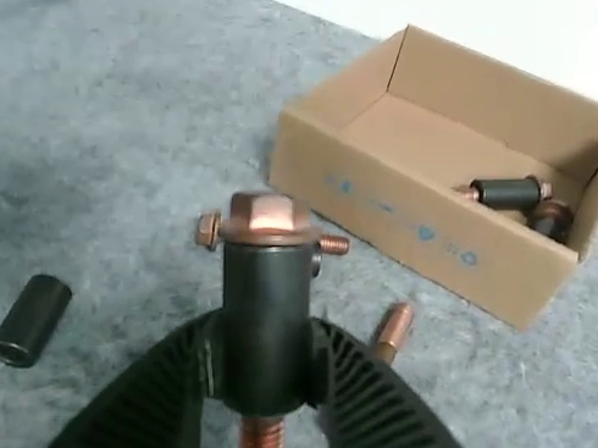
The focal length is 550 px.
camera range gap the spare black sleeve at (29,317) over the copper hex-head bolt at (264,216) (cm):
10.7
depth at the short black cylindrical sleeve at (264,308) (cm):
10.7
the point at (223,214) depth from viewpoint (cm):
28.6
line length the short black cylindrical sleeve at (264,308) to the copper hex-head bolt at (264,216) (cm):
1.8
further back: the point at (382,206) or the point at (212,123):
point at (212,123)
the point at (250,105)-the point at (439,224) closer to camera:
point at (439,224)
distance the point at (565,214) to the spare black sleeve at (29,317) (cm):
26.6
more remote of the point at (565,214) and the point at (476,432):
point at (565,214)
